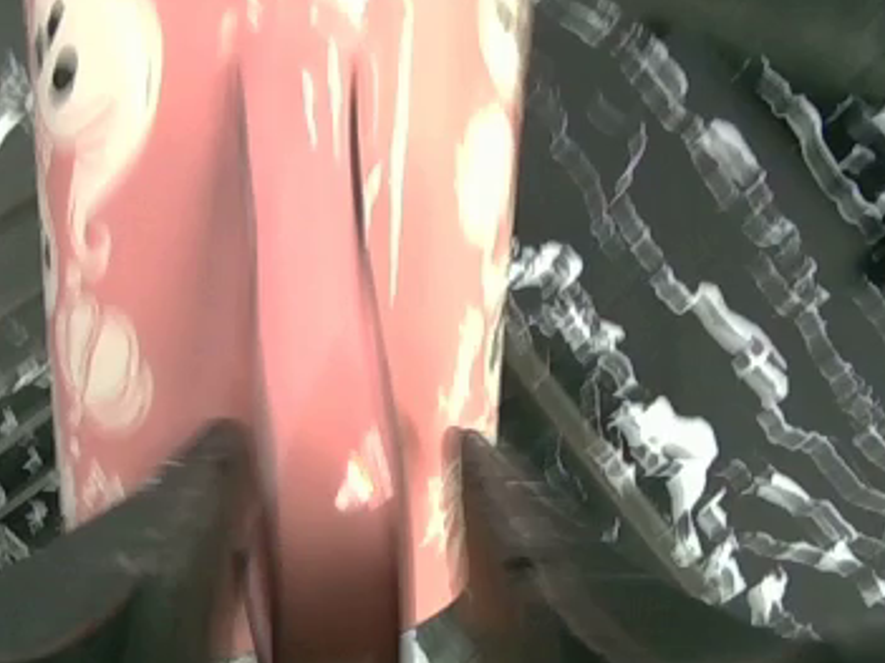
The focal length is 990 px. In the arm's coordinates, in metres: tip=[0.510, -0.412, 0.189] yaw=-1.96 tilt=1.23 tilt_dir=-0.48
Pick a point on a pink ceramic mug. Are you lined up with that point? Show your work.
Pink ceramic mug: at (276, 86)
Spot straight below the gripper: (349, 451)
Error right in the picture ≈ -0.019 m
Error up in the picture ≈ 0.040 m
Picture right, in the arm's axes = (cos(yaw), sin(yaw)) = (cos(-1.96), sin(-1.96)) = (-0.379, -0.925)
Picture up, in the arm's axes = (-sin(yaw), cos(yaw)) = (0.925, -0.379)
Move = error right × picture right + error up × picture up = -0.019 × (-0.379, -0.925) + 0.040 × (0.925, -0.379) = (0.044, 0.002) m
New position = tip + move = (0.510, -0.412) + (0.044, 0.002) = (0.554, -0.410) m
Length of the move = √(0.044² + 0.002²) = 0.044 m
Lined up (within 0.02 m)? 0.044 ≥ 0.02, so no
